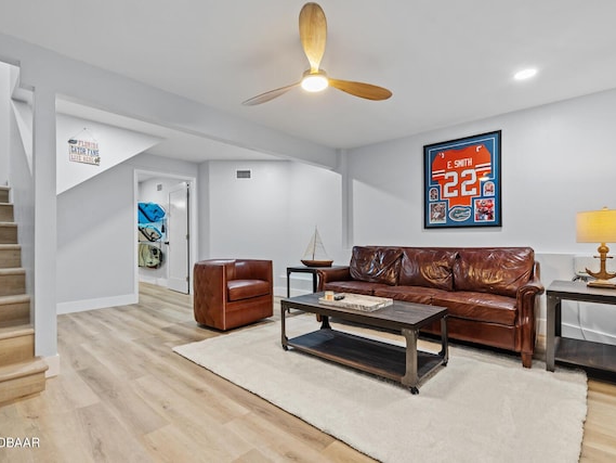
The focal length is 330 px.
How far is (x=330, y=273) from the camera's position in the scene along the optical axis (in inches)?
156

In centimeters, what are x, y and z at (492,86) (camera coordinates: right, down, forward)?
(165, -130, 297)

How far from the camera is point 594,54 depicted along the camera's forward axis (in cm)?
246

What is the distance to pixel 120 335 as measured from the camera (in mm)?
3314

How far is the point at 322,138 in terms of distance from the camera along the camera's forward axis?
450cm

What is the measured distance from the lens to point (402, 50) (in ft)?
7.85

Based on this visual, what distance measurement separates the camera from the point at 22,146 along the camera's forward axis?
2647 millimetres

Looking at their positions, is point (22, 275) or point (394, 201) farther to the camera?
point (394, 201)

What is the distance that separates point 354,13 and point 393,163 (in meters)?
2.79

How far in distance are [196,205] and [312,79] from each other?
14.3 ft

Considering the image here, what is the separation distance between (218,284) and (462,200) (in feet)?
9.84

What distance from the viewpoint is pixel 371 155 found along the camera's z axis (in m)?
4.81

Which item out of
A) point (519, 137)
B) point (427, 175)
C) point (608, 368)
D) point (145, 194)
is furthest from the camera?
point (145, 194)

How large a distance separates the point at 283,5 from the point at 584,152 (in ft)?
10.3

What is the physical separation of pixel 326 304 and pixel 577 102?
3.12 metres

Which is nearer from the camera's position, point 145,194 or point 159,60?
point 159,60

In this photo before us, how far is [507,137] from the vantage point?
3628mm

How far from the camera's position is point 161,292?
5.99m

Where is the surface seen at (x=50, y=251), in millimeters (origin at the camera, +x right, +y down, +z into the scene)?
(-1863, 142, 2304)

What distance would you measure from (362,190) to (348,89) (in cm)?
274

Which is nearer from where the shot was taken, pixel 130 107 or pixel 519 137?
pixel 130 107

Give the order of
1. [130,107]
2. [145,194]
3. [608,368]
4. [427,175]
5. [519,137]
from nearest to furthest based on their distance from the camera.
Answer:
[608,368]
[130,107]
[519,137]
[427,175]
[145,194]

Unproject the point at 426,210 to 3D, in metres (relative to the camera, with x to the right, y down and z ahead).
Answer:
(1.52, -0.26, 4.24)
